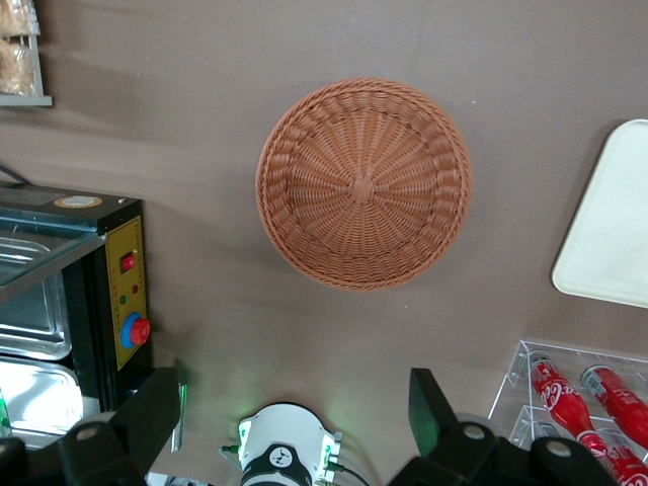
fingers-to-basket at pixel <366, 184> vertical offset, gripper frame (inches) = up: 3
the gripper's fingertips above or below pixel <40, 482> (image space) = above
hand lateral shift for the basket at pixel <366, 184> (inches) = right: 3
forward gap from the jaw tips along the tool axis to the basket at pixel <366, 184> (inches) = 17
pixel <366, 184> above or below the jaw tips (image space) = above
